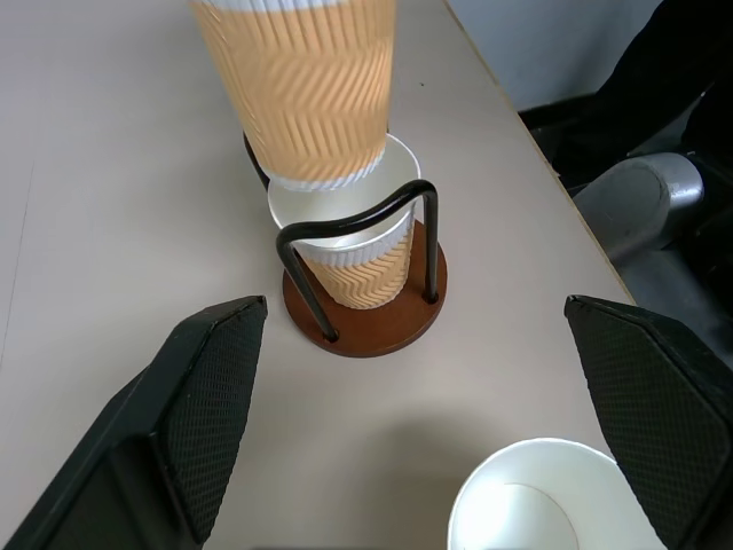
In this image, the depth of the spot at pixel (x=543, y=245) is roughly 11.5 inches.
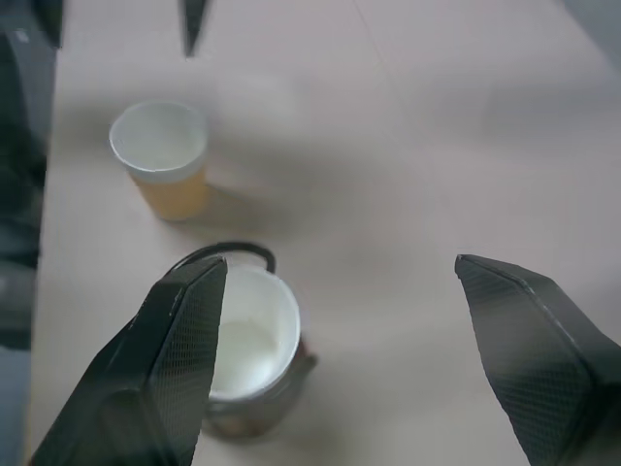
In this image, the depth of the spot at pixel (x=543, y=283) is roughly 3.0 inches.
